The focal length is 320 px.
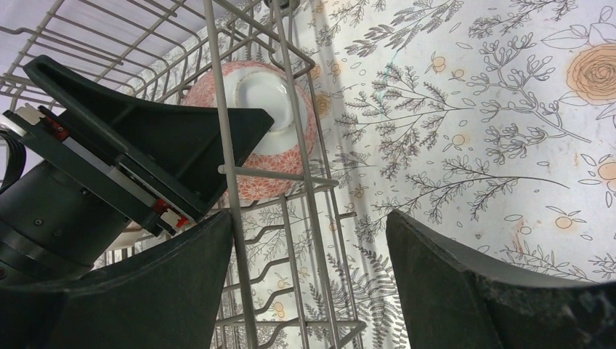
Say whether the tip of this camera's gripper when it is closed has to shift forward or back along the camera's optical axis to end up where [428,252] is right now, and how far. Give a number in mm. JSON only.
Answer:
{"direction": "back", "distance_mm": 54}

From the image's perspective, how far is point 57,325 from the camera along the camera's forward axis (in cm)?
5.1

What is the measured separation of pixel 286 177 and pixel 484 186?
0.150 m

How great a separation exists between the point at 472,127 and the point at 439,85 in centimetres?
4.5

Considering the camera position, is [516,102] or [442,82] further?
[442,82]

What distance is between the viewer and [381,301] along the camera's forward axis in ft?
0.897

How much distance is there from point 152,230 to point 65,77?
0.275ft

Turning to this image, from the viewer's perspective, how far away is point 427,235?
0.106m

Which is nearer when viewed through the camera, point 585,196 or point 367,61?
point 585,196

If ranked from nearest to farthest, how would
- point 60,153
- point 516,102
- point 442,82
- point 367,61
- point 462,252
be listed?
point 462,252 → point 60,153 → point 516,102 → point 442,82 → point 367,61

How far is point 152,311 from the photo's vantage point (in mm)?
75

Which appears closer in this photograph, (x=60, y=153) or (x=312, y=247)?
(x=60, y=153)

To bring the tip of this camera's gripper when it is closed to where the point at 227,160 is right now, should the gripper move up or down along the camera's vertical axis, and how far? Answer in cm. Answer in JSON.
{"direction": "up", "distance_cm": 2.7}

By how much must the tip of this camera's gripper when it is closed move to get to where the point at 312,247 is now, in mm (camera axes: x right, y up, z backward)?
(3, -51, -166)

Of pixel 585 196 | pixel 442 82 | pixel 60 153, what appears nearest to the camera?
pixel 60 153

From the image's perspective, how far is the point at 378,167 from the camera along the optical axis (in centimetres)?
28.5

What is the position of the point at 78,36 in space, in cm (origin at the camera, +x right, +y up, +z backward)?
(-28.3, 17.2, -37.8)

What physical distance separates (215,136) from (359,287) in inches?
7.47

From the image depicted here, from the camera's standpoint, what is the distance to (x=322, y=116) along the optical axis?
12.68 inches

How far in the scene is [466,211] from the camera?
0.243 meters

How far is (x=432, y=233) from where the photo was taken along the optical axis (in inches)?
4.31

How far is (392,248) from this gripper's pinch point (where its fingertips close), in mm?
40

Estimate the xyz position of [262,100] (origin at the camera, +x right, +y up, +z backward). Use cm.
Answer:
(-3.3, 5.3, -21.4)

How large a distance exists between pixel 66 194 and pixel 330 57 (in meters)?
0.256

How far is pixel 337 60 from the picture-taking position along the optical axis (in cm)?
31.8

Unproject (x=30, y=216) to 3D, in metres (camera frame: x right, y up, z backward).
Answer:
(-0.137, -0.019, -0.152)

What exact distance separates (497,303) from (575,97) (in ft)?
0.737
